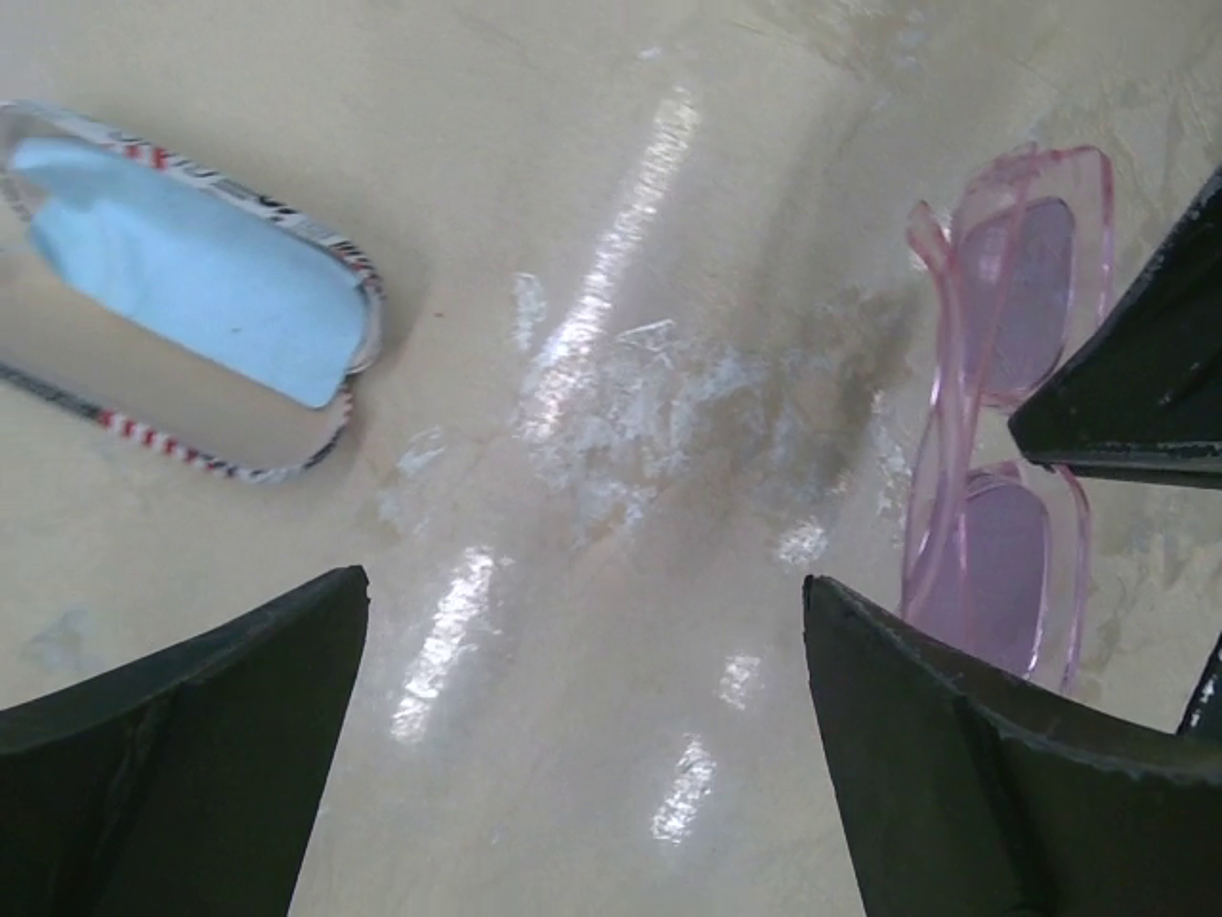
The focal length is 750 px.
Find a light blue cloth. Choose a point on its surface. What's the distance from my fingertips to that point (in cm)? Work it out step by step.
Where the fingertips would meet: pixel (582, 587), depth: about 14.8 cm
Light blue cloth: pixel (163, 253), depth: about 29.4 cm
Ahead = object depth - fingertip depth = 29.4 - 14.8 = 14.6 cm
Right of the fingertips: about -17.5 cm
Down from the fingertips: about -10.9 cm
Distance = sqrt(ahead^2 + right^2 + down^2) = sqrt(14.6^2 + (-17.5)^2 + (-10.9)^2) = 25.3 cm
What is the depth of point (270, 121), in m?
0.309
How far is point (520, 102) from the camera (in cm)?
30.9
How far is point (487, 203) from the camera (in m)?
0.310
